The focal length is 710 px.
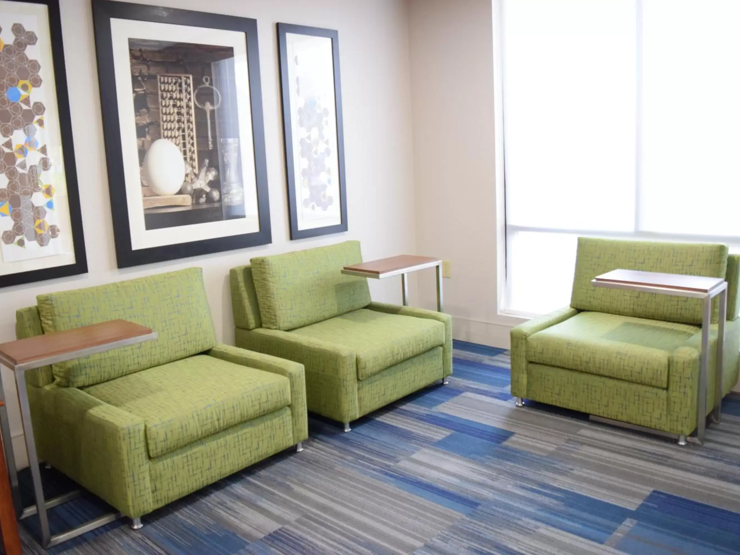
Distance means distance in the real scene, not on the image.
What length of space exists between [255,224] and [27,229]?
4.03ft

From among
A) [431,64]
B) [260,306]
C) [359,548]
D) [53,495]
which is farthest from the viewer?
[431,64]

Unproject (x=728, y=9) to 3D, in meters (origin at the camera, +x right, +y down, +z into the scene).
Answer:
(1.77, -1.33, 3.55)

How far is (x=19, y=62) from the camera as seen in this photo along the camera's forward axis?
2.98 m

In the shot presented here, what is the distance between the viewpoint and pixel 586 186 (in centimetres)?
424

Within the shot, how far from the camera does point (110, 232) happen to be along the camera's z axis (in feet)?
11.0

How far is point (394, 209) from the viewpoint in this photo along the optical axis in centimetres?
486

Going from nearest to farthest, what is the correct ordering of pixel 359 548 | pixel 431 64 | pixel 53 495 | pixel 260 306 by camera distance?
pixel 359 548 → pixel 53 495 → pixel 260 306 → pixel 431 64

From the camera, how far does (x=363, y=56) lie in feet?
14.8

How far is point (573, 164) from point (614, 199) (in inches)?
12.9

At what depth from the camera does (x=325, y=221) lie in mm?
4340

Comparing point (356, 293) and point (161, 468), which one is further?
point (356, 293)

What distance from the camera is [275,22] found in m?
3.96

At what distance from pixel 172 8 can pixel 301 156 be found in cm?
108

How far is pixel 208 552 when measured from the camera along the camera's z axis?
97.7 inches

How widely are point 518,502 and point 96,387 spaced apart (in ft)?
5.89

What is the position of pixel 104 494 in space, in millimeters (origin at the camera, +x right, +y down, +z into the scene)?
(-1016, 829, 2704)

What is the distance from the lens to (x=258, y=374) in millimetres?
3091

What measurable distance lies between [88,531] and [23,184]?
4.82ft

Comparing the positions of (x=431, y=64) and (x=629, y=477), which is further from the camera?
(x=431, y=64)

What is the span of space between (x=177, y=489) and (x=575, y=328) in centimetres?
202

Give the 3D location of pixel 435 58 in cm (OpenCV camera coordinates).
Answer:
(43, -145, 470)

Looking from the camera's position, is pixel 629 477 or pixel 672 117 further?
pixel 672 117
